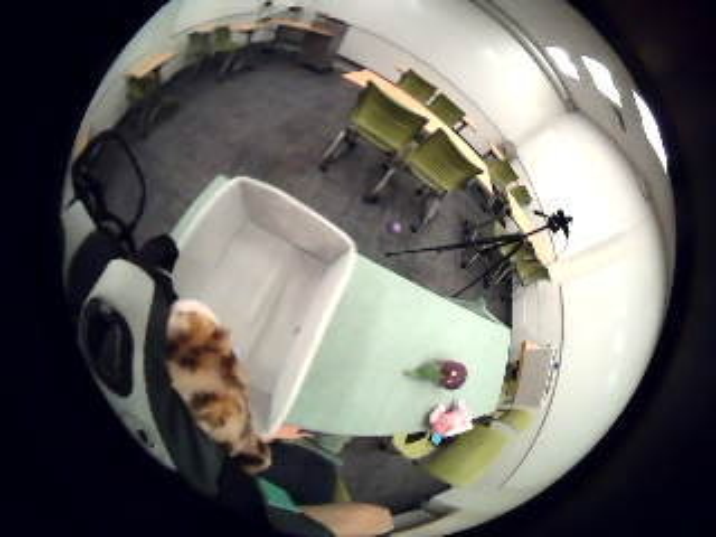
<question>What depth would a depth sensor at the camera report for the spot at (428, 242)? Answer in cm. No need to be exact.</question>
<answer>140 centimeters</answer>
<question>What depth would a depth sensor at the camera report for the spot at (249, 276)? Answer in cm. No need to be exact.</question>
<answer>32 centimeters</answer>
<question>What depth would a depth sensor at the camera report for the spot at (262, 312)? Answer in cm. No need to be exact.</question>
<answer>31 centimeters</answer>
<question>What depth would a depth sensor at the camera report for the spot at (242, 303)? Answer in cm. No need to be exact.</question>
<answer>30 centimeters</answer>
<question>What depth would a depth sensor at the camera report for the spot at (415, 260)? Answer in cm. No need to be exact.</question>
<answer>130 centimeters</answer>
